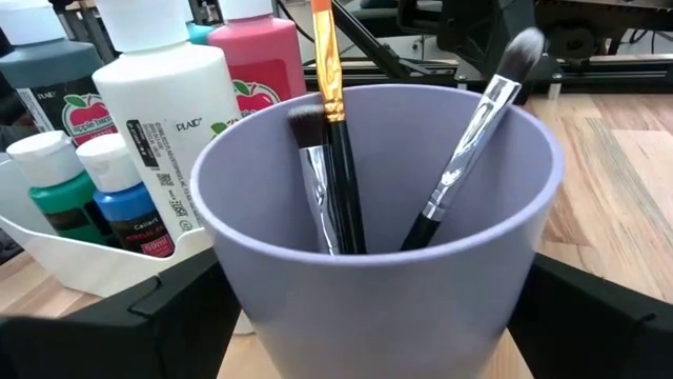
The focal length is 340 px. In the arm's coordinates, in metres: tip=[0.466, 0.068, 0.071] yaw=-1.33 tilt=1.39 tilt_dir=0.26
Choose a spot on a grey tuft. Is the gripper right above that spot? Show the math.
Grey tuft: pixel (522, 54)
Spot straight below the gripper: (369, 250)
Gap right in the picture ≈ 0.041 m
Gap up in the picture ≈ 0.005 m
Picture right, in the arm's axes = (cos(yaw), sin(yaw)) = (cos(-1.33), sin(-1.33)) = (0.238, -0.971)
Picture up, in the arm's axes = (-sin(yaw), cos(yaw)) = (0.971, 0.238)
Move = gap right * picture right + gap up * picture up = 0.041 * (0.238, -0.971) + 0.005 * (0.971, 0.238) = (0.015, -0.039) m
Target = tip + move = (0.466, 0.068) + (0.015, -0.039) = (0.481, 0.029) m
Length of the move = sqrt(0.015^2 + (-0.039)^2) = 0.042 m
Lined up (within 0.02 m)? 0.042 >= 0.02, so no
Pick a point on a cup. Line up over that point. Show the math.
Cup: pixel (391, 315)
Spot straight below the gripper: (369, 250)
Gap right in the picture ≈ 0.001 m
Gap up in the picture ≈ -0.046 m
Picture right, in the arm's axes = (cos(yaw), sin(yaw)) = (cos(-1.33), sin(-1.33)) = (0.238, -0.971)
Picture up, in the arm's axes = (-sin(yaw), cos(yaw)) = (0.971, 0.238)
Move = gap right * picture right + gap up * picture up = 0.001 * (0.238, -0.971) + (-0.046) * (0.971, 0.238) = (-0.044, -0.012) m
Target = tip + move = (0.466, 0.068) + (-0.044, -0.012) = (0.422, 0.056) m
Length of the move = sqrt((-0.044)^2 + (-0.012)^2) = 0.046 m
Lined up to begin with (within 0.02 m)? 0.046 >= 0.02, so no
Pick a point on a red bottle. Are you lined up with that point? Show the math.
Red bottle: pixel (258, 42)
Spot straight below the gripper: (369, 250)
Gap right in the picture ≈ -0.045 m
Gap up in the picture ≈ 0.103 m
Picture right, in the arm's axes = (cos(yaw), sin(yaw)) = (cos(-1.33), sin(-1.33)) = (0.238, -0.971)
Picture up, in the arm's axes = (-sin(yaw), cos(yaw)) = (0.971, 0.238)
Move = gap right * picture right + gap up * picture up = -0.045 * (0.238, -0.971) + 0.103 * (0.971, 0.238) = (0.089, 0.068) m
Target = tip + move = (0.466, 0.068) + (0.089, 0.068) = (0.555, 0.136) m
Length of the move = sqrt(0.089^2 + 0.068^2) = 0.112 m
Lined up (within 0.02 m)? 0.112 >= 0.02, so no
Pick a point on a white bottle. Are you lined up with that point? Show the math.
White bottle: pixel (164, 85)
Spot straight below the gripper: (369, 250)
Gap right in the picture ≈ -0.067 m
Gap up in the picture ≈ 0.041 m
Picture right, in the arm's axes = (cos(yaw), sin(yaw)) = (cos(-1.33), sin(-1.33)) = (0.238, -0.971)
Picture up, in the arm's axes = (-sin(yaw), cos(yaw)) = (0.971, 0.238)
Move = gap right * picture right + gap up * picture up = -0.067 * (0.238, -0.971) + 0.041 * (0.971, 0.238) = (0.024, 0.075) m
Target = tip + move = (0.466, 0.068) + (0.024, 0.075) = (0.490, 0.143) m
Length of the move = sqrt(0.024^2 + 0.075^2) = 0.079 m
Lined up (within 0.02 m)? 0.079 >= 0.02, so no
